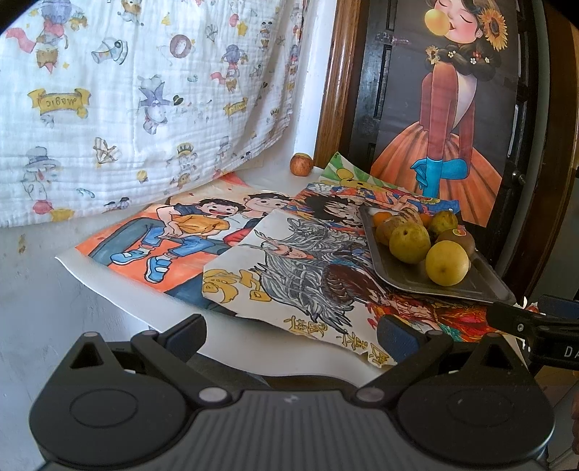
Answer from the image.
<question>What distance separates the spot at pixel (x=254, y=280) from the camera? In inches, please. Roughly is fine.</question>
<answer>About 9 inches.</answer>
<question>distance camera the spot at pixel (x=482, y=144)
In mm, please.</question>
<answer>About 835 millimetres.</answer>
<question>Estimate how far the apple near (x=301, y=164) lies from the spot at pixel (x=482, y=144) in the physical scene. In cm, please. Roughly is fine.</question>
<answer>About 79 centimetres.</answer>
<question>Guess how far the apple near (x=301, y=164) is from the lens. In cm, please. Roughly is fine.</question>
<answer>About 72 centimetres.</answer>
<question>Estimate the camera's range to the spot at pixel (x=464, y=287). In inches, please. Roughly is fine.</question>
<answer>About 11 inches.</answer>
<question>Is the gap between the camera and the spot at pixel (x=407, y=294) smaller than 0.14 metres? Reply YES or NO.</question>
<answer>NO.</answer>
